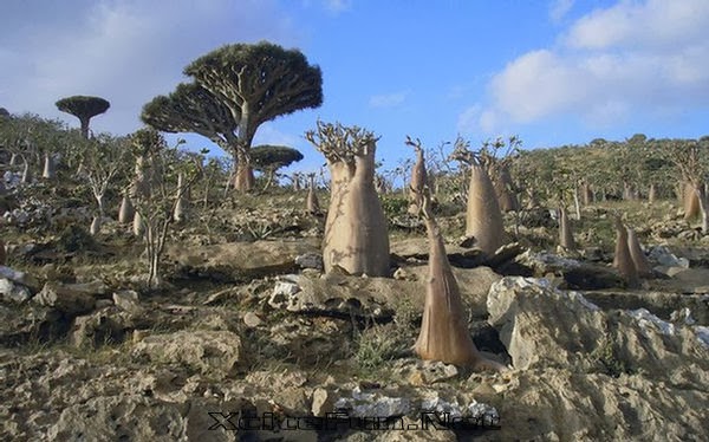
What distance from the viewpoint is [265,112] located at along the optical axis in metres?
25.5

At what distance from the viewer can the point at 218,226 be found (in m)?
12.3

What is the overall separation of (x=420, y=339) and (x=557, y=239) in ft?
23.3

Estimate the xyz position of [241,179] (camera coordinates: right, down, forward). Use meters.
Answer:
(-3.33, -1.24, 20.62)

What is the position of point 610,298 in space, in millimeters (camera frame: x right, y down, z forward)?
(2785, 843, 7602)

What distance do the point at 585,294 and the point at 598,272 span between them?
110 centimetres

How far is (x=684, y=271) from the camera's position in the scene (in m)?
9.52

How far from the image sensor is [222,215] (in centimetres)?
1387

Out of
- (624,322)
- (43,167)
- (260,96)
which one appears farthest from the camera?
(260,96)

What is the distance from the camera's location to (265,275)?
26.9 feet

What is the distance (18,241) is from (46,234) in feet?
2.36

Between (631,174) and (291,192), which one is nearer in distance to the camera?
(291,192)

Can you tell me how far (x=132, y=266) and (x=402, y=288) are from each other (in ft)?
12.7

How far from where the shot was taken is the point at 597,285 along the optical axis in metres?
8.52

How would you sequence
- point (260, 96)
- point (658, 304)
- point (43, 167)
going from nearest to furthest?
point (658, 304) < point (43, 167) < point (260, 96)

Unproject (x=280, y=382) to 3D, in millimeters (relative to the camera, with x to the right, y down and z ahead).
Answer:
(-518, 1132, 4898)

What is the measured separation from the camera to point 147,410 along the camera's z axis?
4137mm

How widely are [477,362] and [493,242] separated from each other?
3.90 meters

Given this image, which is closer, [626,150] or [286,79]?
[286,79]

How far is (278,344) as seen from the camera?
5902 millimetres

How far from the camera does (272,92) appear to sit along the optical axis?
2538cm

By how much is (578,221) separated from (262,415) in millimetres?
12169

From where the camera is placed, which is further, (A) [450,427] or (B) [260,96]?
(B) [260,96]
